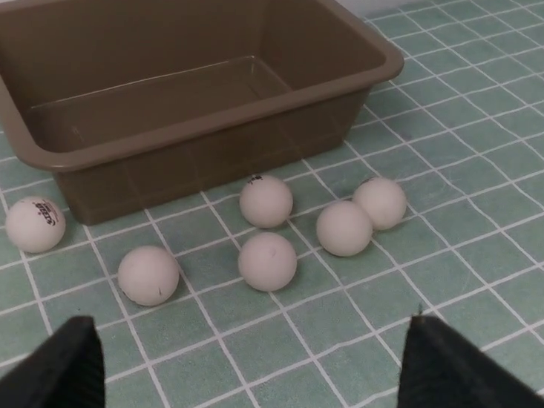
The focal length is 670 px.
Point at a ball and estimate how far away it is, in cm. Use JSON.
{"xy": [35, 222], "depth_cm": 45.6}
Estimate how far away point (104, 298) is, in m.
0.451
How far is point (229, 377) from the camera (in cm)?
41.1
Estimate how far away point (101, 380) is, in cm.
11.5
